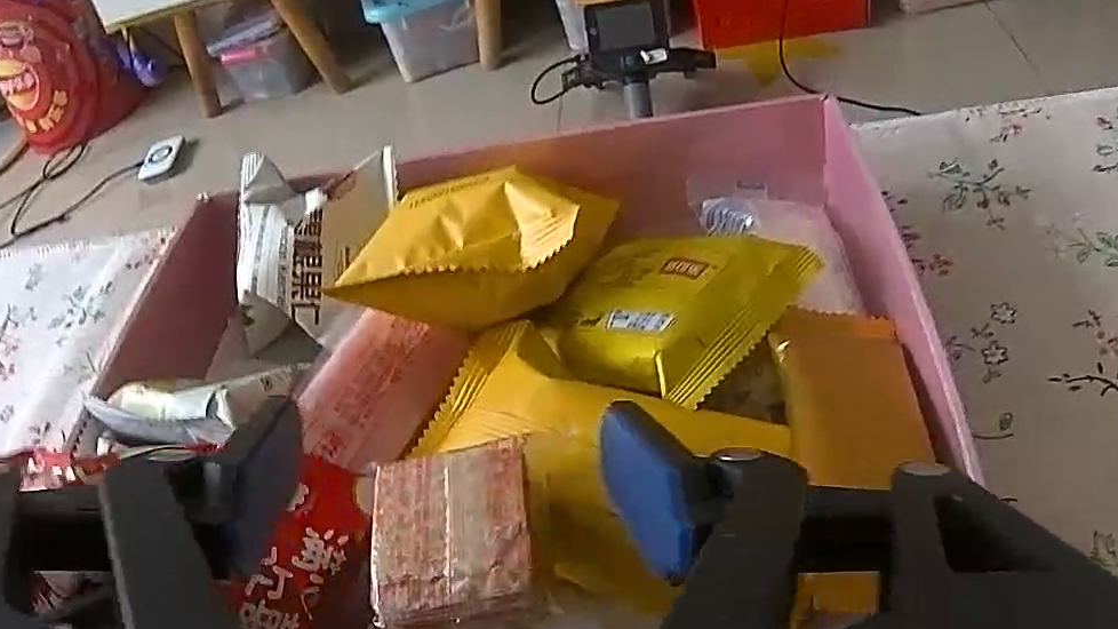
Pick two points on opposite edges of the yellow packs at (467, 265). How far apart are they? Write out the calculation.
Actual size ≈ 4.9 cm
Opposite edges: (450, 329), (493, 170)
Apparent size = sqrt((493 - 450)^2 + (329 - 170)^2) = 165 px
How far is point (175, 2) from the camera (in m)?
1.12
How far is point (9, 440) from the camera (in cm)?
32.9
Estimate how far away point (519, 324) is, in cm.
24.6
